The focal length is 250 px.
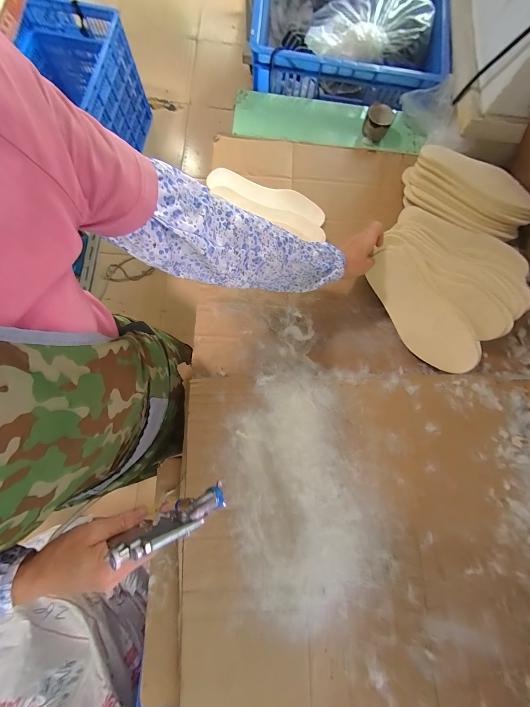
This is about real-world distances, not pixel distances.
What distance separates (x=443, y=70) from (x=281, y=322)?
68.9cm

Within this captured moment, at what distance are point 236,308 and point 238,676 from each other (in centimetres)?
59.8

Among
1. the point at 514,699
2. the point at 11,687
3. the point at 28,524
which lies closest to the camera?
the point at 28,524

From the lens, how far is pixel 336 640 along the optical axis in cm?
39.0

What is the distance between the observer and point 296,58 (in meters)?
0.58

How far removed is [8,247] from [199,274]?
0.19 metres

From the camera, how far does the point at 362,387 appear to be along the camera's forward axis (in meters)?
0.46

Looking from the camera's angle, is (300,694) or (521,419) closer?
(300,694)

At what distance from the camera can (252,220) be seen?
32.6 cm

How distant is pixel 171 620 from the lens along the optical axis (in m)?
0.41

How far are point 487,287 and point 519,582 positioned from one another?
49.2 cm

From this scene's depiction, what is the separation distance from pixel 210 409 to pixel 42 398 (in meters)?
0.28

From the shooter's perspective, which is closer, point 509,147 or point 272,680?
point 272,680

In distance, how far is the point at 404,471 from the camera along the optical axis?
42.7 centimetres

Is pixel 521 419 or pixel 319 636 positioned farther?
pixel 521 419

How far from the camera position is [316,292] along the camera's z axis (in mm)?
536

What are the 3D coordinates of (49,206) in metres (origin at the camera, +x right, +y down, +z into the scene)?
(-0.139, -0.095, 0.164)

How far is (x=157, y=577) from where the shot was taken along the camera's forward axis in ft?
1.37

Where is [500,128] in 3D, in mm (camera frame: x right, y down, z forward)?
(507, -485, 550)

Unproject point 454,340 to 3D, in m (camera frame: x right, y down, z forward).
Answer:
(0.358, -0.024, 0.483)

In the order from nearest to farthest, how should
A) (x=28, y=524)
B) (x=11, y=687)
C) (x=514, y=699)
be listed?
(x=28, y=524), (x=514, y=699), (x=11, y=687)

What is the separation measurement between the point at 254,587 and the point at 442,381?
46.5cm

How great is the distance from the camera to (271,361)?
50.3cm
